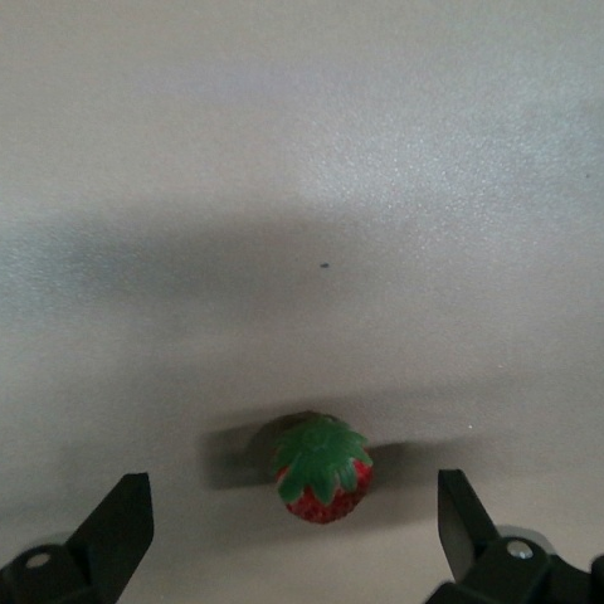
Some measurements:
end effector tip to the strawberry near [324, 471] distance: 1.1 inches
